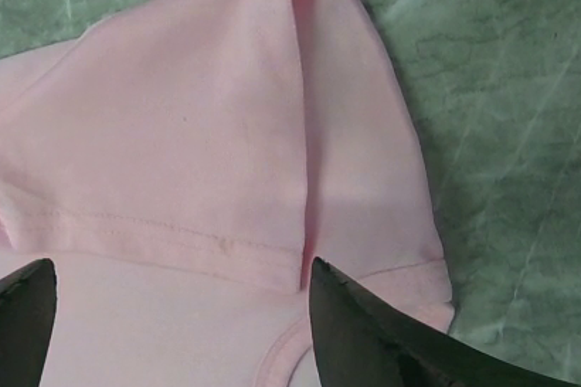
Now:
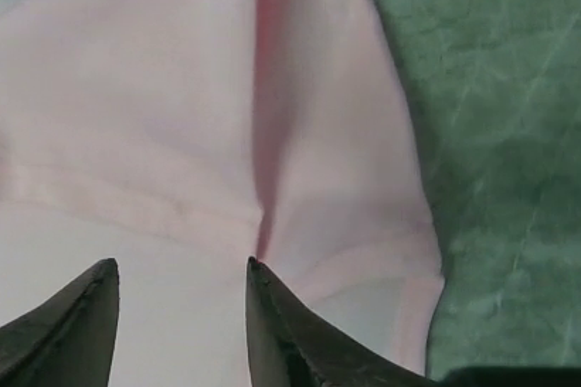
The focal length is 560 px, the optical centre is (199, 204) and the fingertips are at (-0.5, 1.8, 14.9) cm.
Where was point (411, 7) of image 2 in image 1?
[417, 53]
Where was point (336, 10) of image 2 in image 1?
[351, 55]
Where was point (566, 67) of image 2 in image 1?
[559, 109]
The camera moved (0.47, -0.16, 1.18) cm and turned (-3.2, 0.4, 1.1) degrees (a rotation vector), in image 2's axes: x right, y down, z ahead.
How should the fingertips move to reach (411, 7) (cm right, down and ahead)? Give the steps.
In image 1: (417, 53)
Lens distortion: small
Without the rotation = (417, 53) rotated by (3.2, -0.4, -1.1) degrees = (413, 15)
Parallax in y = 15 - 7 = 8 px, too small to triangulate
Depth by eye: about 17.1 cm
Right of the camera = (x - centre x) * depth / focal length = (411 - 199) * 17.1 / 560 = 6.5 cm
Down from the camera = (y - centre y) * depth / focal length = (7 - 204) * 17.1 / 560 = -6.0 cm
From the fingertips = (right, down, depth) - fingertips = (6.5, -6.0, 17.1) - (-0.5, 1.8, 14.9) = (7.0, -7.8, 2.2) cm
Would closing now pinch that exact spot? no
